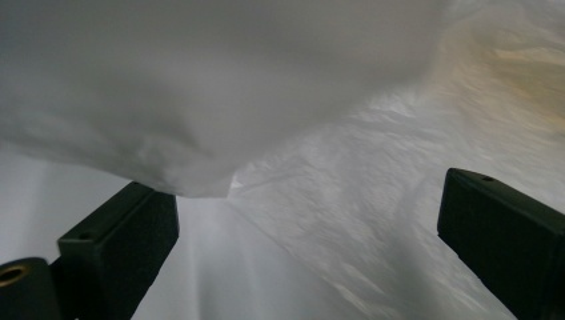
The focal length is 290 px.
Operator: The point at column 89, row 74 is how far from the camera? A rough figure will do.
Robot: 19 centimeters
